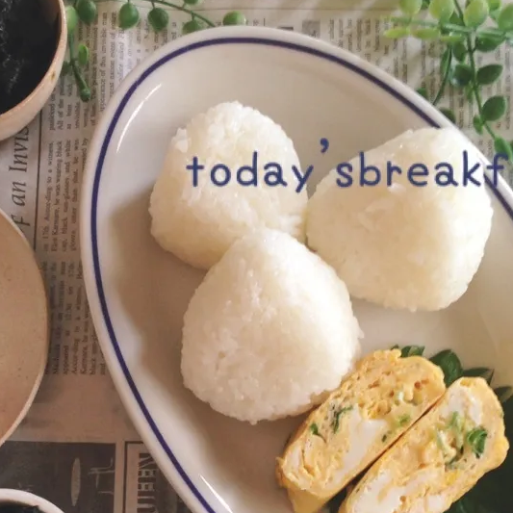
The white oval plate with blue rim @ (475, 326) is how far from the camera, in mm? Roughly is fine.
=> 467 mm.
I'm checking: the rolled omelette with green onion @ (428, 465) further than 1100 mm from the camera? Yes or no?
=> No.
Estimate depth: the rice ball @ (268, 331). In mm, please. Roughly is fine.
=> Looks like 433 mm.
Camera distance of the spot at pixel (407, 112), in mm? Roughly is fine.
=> It's roughly 460 mm from the lens.
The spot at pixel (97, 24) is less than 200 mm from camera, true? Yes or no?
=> No.
